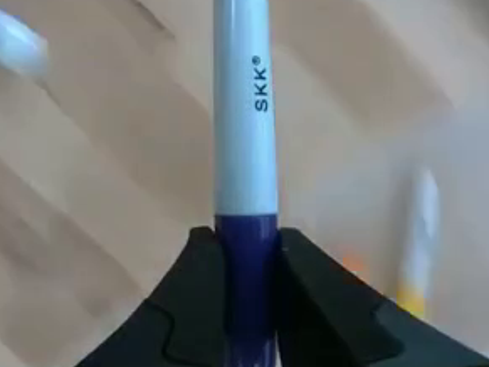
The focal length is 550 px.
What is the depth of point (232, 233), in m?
0.097
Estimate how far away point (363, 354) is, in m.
0.062
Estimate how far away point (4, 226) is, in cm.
23.3
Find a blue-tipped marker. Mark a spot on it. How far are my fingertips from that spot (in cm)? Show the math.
Where the fingertips would meet: at (257, 261), depth ≈ 10.9 cm
Blue-tipped marker: at (244, 101), depth ≈ 9.9 cm
Ahead = object depth − fingertip depth = 9.9 − 10.9 = -1.0 cm
Right of the fingertips ≈ -0.3 cm
Down from the fingertips ≈ -3.0 cm
Total distance = √(ahead² + right² + down²) = √((-1.0)² + (-0.3)² + (-3.0)²) = 3.2 cm
